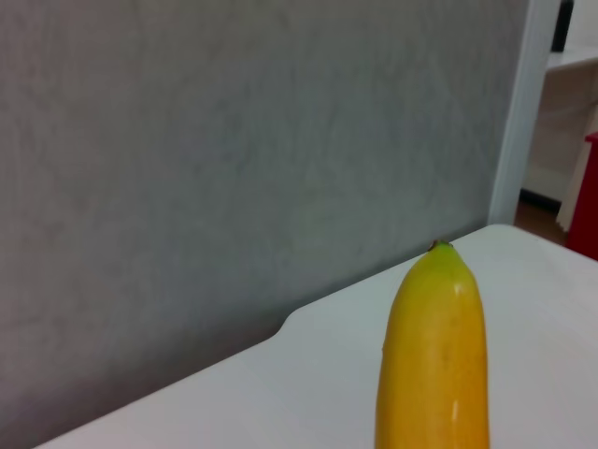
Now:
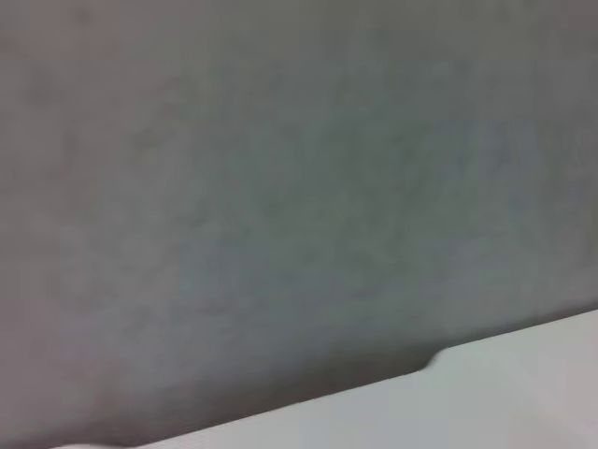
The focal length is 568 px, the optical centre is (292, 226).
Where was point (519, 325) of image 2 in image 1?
[366, 274]
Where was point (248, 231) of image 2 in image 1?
[50, 231]
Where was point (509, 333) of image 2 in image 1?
[356, 284]
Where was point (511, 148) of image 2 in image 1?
[335, 105]
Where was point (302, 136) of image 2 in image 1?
[96, 119]
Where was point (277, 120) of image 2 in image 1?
[60, 105]
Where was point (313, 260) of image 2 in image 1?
[137, 249]
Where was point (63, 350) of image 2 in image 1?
out of view
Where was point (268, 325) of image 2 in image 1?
[97, 325]
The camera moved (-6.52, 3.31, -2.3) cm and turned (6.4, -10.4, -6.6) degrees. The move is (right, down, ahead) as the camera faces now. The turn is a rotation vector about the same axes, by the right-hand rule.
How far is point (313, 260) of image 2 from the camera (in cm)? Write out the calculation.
In image 1: (137, 249)
Lens distortion: small
With the camera's turn undone = (137, 249) rotated by (-6.4, 10.4, 6.6) degrees = (237, 300)
Disparity in x = 237 − 313 = -76 px
Pixels from centre = 237 − 292 = -55 px
Depth = (focal length × move right − pixels from centre × move ahead) / disparity = (568 × (-6.52) − (-55) × (-2.3)) / (-76) = (-3703.36 − 126.5) / (-76) = -3829.86 / (-76) = 50.4 cm
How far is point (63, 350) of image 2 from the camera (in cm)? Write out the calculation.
In image 1: out of view, so can't triangulate
Depth ≈ 44.2 cm
